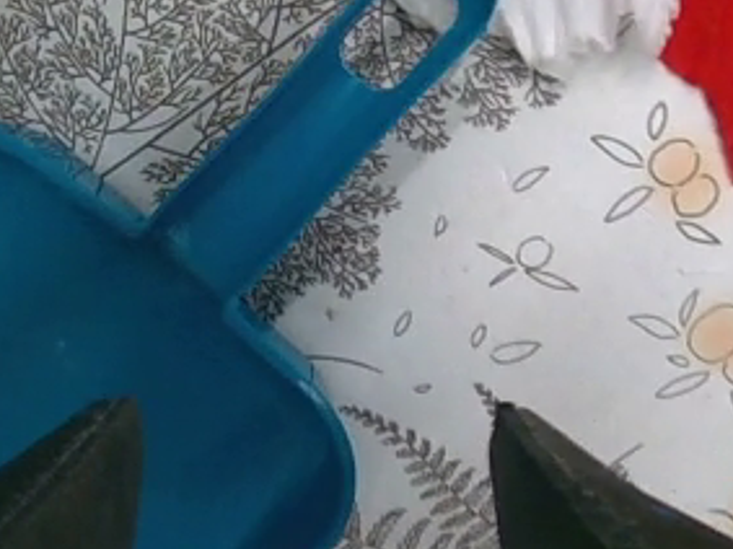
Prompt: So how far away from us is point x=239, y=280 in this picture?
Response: 179 millimeters

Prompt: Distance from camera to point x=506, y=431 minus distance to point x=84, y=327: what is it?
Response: -64 millimeters

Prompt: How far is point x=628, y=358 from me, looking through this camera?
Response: 209 millimeters

